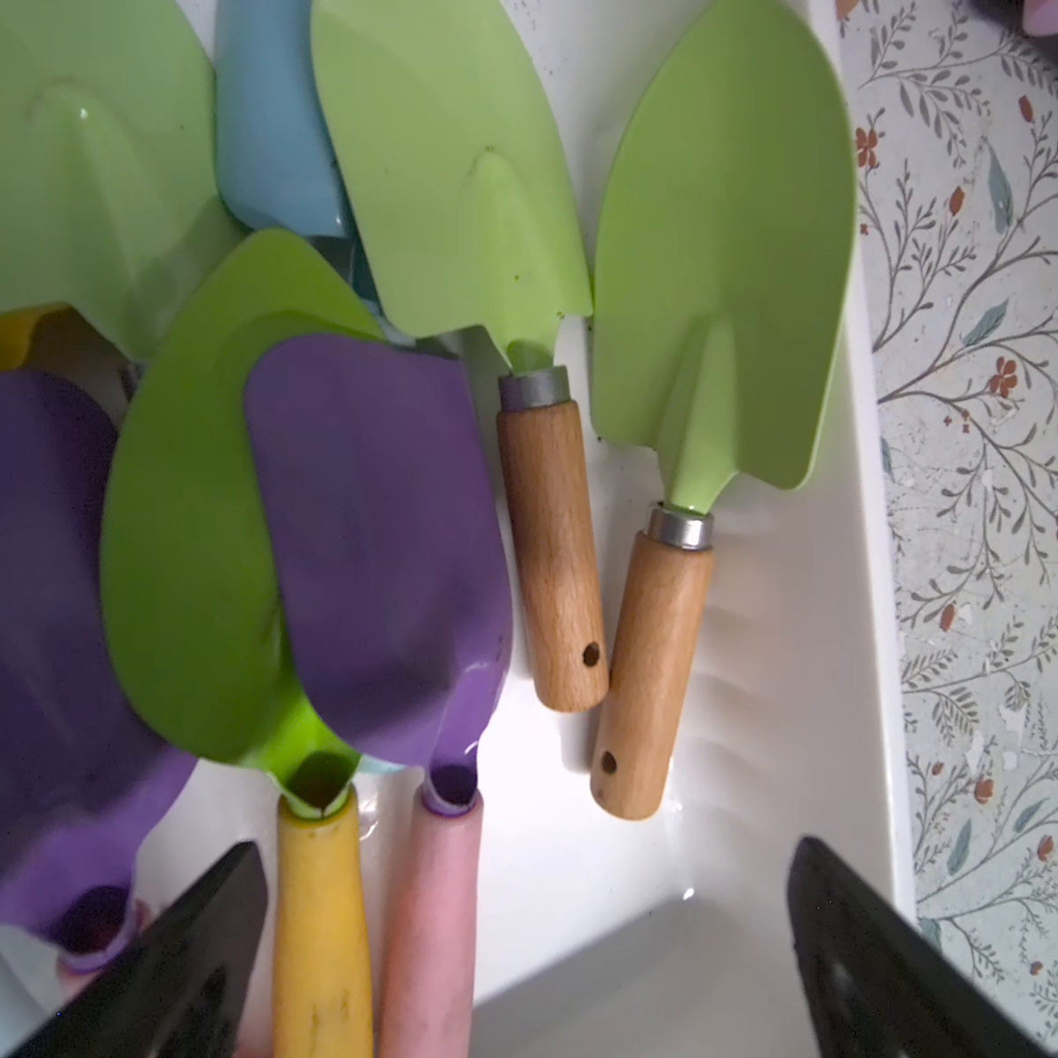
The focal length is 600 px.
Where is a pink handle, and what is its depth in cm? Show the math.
Pixel: (432, 923)
Edge pixels: (388, 927), (475, 932)
Apparent size = √((475 - 388)² + (932 - 927)²) = 87 px
True size ≈ 2.1 cm
Distance from the camera = focal length · true size / apparent size = 600 · 2.1 / 87 = 14.5 cm
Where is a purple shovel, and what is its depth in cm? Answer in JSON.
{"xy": [361, 416], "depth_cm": 11.9}
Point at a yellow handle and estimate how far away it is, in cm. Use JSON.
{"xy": [314, 1027], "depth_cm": 13.5}
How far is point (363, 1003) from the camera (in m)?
0.140
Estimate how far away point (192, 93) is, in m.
0.130
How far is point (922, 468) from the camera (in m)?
0.230
